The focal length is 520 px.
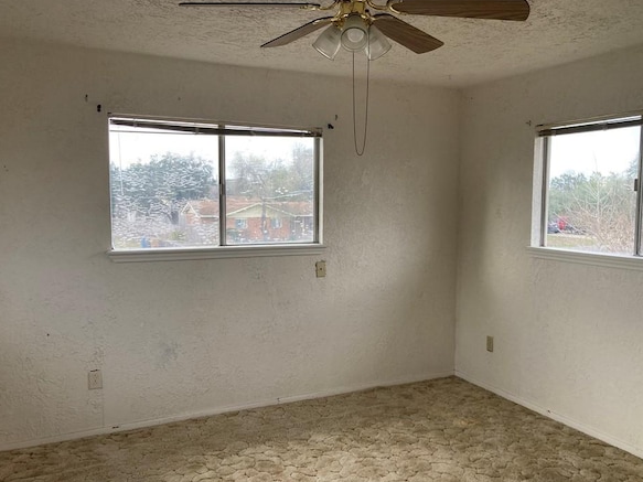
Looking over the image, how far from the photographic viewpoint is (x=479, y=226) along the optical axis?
4083mm

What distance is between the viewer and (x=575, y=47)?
9.72ft

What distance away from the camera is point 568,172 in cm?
342

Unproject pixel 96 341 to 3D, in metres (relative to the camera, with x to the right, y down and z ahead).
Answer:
(-1.38, 0.62, 3.18)

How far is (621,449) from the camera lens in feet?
9.89

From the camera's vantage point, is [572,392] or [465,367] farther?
[465,367]

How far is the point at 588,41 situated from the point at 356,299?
2244mm

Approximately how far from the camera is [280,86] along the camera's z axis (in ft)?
11.8

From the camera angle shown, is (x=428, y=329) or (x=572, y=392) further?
(x=428, y=329)

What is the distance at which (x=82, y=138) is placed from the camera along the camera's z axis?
3086 mm

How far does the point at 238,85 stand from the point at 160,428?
2.29 metres

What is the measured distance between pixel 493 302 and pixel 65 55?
3.34m

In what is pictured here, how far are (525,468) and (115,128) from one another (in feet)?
10.2

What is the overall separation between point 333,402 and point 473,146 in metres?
2.25

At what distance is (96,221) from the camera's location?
3144 millimetres

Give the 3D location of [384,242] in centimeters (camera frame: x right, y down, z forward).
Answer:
(49, 1, 403)

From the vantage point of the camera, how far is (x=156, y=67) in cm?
325

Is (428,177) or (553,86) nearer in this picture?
(553,86)

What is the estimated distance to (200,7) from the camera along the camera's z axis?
238cm

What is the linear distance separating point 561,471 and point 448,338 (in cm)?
164

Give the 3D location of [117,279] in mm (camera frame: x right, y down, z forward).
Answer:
(-1263, 240, 3215)
